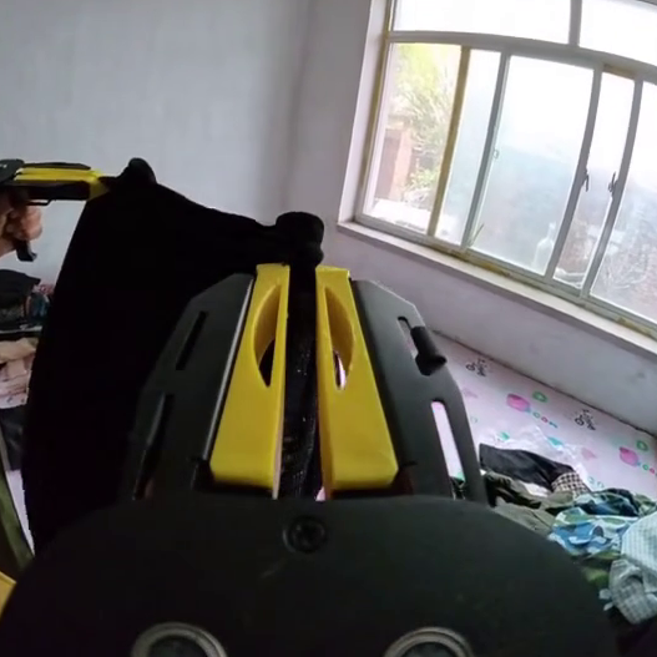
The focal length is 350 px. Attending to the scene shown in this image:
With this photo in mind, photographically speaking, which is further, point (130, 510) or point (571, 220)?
point (571, 220)

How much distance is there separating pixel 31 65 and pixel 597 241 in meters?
3.228

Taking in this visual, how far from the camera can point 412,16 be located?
1.786m

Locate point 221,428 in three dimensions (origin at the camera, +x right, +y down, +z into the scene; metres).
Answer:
(-0.022, 0.021, 0.070)

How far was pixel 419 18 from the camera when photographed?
1770mm

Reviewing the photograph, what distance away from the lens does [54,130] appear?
1.150 metres

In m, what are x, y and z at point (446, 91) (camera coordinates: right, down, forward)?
(0.854, -1.552, 1.946)

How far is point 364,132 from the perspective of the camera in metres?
2.332

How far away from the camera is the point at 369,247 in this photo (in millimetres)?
2529

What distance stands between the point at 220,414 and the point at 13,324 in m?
1.634

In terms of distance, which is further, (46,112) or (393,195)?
(393,195)

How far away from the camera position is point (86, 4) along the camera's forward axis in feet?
2.940

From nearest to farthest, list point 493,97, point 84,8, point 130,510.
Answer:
point 130,510 < point 84,8 < point 493,97

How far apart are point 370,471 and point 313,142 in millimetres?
2776

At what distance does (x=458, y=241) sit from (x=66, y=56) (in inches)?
103.62

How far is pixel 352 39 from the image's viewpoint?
6.219 ft

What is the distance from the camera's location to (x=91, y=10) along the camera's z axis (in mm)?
934

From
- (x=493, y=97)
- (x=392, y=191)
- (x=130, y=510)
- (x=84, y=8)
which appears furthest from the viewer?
(x=392, y=191)

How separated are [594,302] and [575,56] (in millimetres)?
1514

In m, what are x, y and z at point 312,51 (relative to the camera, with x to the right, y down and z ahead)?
(-0.078, -2.063, 2.093)

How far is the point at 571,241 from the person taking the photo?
1.894 meters

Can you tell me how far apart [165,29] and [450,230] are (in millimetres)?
2250

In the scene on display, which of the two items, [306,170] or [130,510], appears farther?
[306,170]
